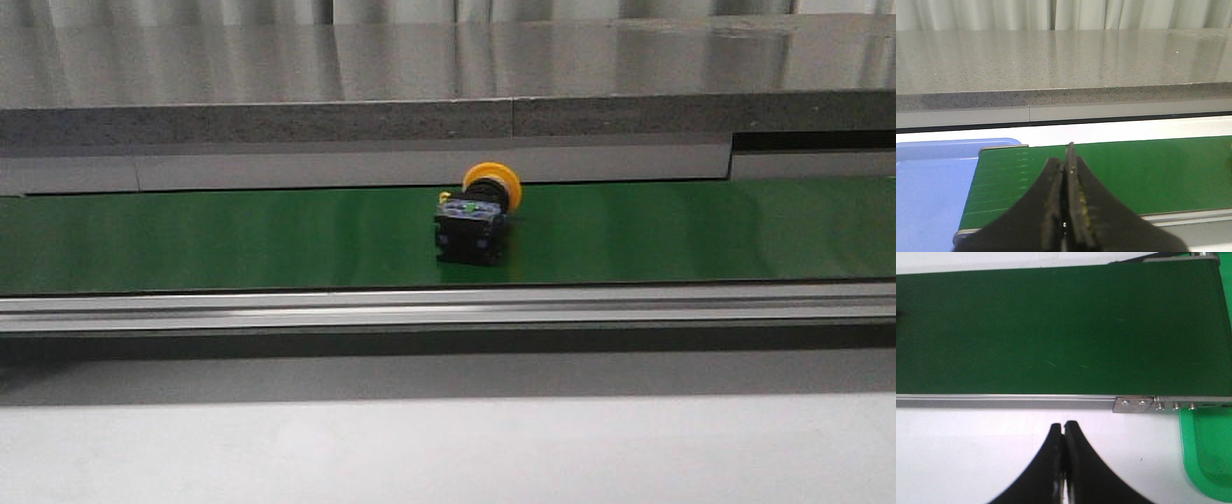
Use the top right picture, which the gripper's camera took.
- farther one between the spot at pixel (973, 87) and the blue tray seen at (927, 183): spot at pixel (973, 87)
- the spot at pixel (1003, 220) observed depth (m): 0.066
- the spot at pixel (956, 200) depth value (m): 0.406
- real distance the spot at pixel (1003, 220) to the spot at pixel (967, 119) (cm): 55.5
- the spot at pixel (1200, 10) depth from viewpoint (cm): 116.1
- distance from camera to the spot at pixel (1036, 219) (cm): 6.7
